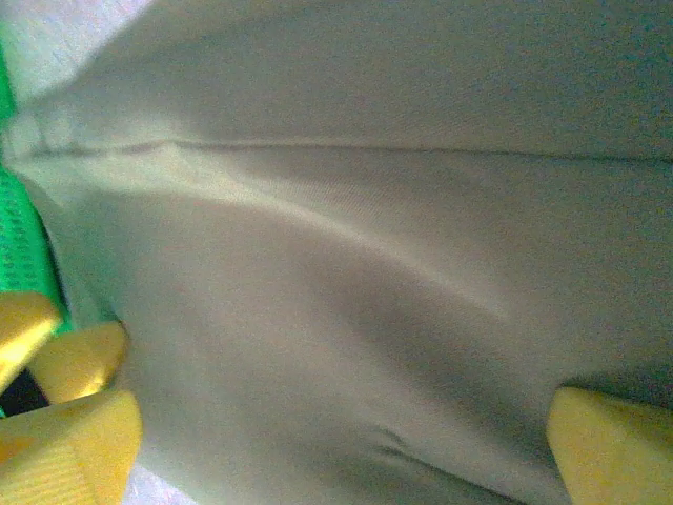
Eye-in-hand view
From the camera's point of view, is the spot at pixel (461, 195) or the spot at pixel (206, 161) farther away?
From the camera's viewpoint, the farther of the spot at pixel (206, 161) and the spot at pixel (461, 195) is the spot at pixel (206, 161).

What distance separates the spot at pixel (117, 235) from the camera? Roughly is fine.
The estimated depth of the spot at pixel (117, 235) from the camera is 24 cm.

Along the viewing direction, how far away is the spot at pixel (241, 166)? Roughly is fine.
The z-distance from the camera to the spot at pixel (241, 166) is 14 cm.

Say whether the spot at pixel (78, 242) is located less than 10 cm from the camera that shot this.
No

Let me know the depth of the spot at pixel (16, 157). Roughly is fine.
The depth at the spot at pixel (16, 157) is 31 cm.

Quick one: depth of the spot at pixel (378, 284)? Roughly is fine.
Measured from the camera, the spot at pixel (378, 284) is 12 cm away.

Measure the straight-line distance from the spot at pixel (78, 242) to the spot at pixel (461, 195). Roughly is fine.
As the crow flies, the spot at pixel (78, 242) to the spot at pixel (461, 195) is 29 cm.

